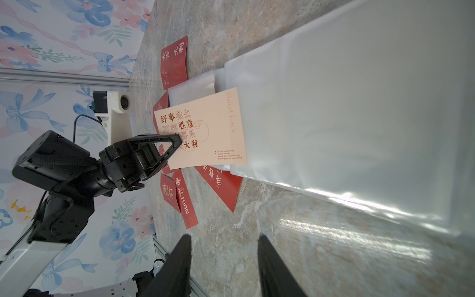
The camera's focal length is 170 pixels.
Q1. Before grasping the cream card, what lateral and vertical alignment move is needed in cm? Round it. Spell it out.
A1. Left three centimetres, up one centimetre

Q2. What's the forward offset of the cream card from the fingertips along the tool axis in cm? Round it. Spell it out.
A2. Seventeen centimetres

